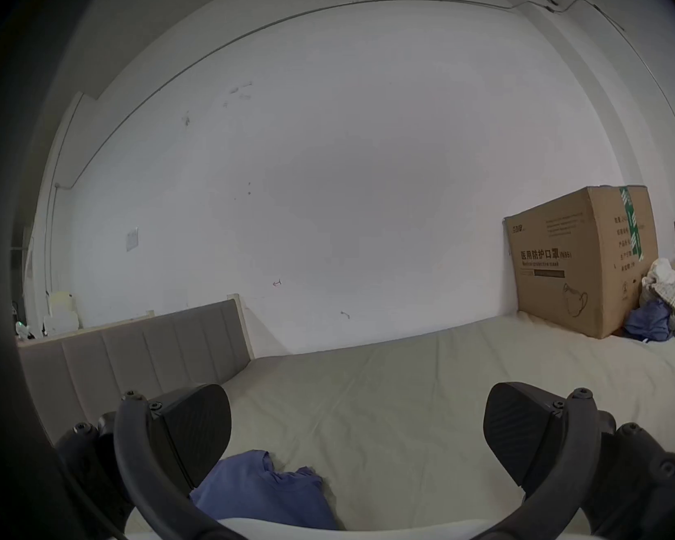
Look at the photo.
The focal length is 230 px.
1. What depth would a depth sensor at the camera report for the spot at (456,315) (inches)? Tell me briefly.
Estimated at 41.4 inches.
2. Checking: how far is the spot at (431,161) from the spot at (403,132) (inches)? Tell me briefly.
My estimate is 8.9 inches.
3. Which is farther away in this picture, the spot at (192,198) or the spot at (371,86)? Tell me briefly.
The spot at (192,198) is deeper.
4. 90 inches: is the spot at (403,132) farther than that from the camera? Yes or no?
no
5. What's the depth of the spot at (431,161) in this frame (inches)? Tell me briefly.
Its depth is about 41.6 inches.
6. How far back from the lens is the spot at (439,242) (inches)? Tell me briefly.
Looks like 41.9 inches.
7. If you stretched a string from the spot at (439,242) straight to the spot at (192,198), how long would it be (inches)? Tell me briefly.
approx 61.4 inches
